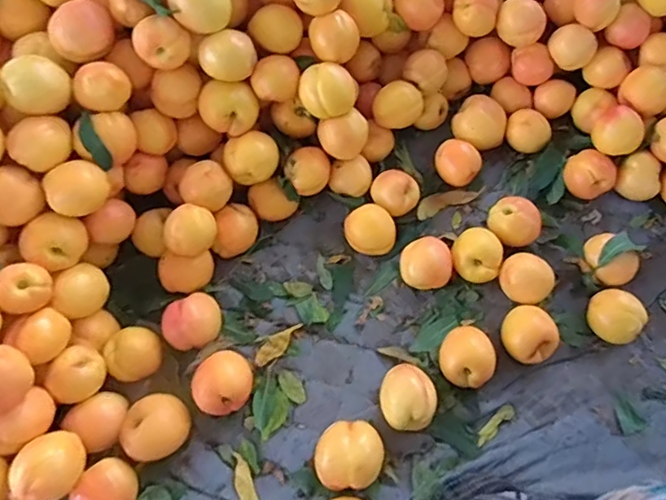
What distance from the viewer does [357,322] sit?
0.697 meters

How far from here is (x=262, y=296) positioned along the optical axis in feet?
2.375

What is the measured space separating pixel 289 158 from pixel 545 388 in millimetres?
421

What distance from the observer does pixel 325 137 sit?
69.8cm

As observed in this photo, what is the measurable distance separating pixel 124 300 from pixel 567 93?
65.7 centimetres

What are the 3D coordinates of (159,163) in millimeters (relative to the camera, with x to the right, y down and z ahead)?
(-217, -115, 715)

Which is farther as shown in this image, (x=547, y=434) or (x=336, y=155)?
(x=336, y=155)

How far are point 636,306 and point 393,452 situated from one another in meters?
0.328

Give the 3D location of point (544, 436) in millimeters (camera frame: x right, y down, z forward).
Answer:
(245, 212, 625)

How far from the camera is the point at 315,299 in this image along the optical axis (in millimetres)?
710

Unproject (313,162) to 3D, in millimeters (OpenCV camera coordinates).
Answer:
(-23, -116, 704)

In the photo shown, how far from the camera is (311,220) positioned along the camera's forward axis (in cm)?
75.4

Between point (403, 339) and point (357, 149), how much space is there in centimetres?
24.9

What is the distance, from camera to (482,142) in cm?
72.7

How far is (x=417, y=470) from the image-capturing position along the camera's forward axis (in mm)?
632

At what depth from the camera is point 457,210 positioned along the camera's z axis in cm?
72.9

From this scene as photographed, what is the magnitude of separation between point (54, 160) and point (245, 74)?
9.07 inches

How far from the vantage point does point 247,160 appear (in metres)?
0.688

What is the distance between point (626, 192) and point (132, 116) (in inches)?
25.48

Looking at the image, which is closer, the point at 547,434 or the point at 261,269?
the point at 547,434
